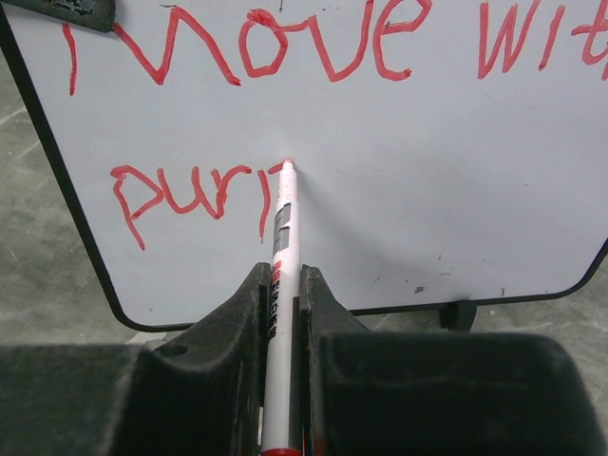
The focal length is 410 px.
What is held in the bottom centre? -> A white marker
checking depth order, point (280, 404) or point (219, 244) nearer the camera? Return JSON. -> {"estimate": "point (280, 404)"}
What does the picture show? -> A black gripper holds a white marker against a white board with red handwriting on it.
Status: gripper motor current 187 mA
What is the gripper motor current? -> The gripper motor current is 187 mA.
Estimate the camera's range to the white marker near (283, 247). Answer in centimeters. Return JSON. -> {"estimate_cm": 14.9}
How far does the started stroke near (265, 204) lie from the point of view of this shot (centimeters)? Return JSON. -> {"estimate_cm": 20.6}
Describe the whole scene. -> A white board with a dark edge rests above a grey, speckled surface. Red handwriting across the top includes the word "move", and a second line below it starts with "pur". A black gripper holds a white marker with its tip at the unfinished lower line.
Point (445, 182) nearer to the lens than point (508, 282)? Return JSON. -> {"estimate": true}
